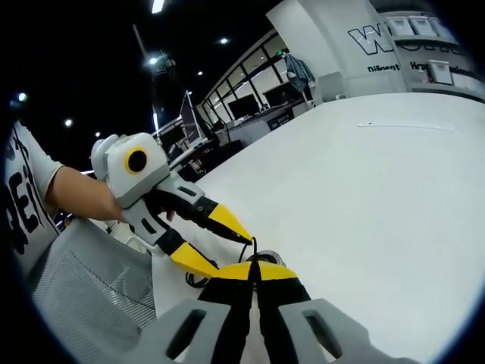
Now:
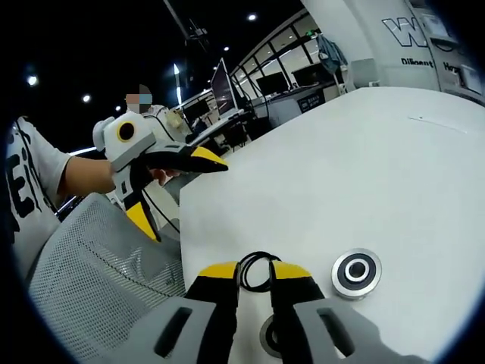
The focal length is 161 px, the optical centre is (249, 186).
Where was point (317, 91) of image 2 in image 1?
[286, 110]
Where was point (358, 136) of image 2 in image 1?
[301, 154]
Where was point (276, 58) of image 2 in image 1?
[248, 80]
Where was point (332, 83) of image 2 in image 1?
[301, 100]
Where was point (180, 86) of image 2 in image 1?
[157, 111]
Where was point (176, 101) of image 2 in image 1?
[153, 128]
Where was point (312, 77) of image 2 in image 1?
[282, 97]
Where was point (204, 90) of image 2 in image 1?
[180, 116]
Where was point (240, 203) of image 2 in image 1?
hidden
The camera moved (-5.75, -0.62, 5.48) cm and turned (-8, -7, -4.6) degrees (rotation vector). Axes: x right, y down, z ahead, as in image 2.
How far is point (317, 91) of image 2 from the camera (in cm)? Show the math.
Same point in image 1: (286, 110)
Lens distortion: too large to triangulate
Depth by eye ≈ 167.9 cm
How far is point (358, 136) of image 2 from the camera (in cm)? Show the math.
Same point in image 1: (301, 154)
Lens distortion: too large to triangulate
Depth by eye ≈ 27.3 cm
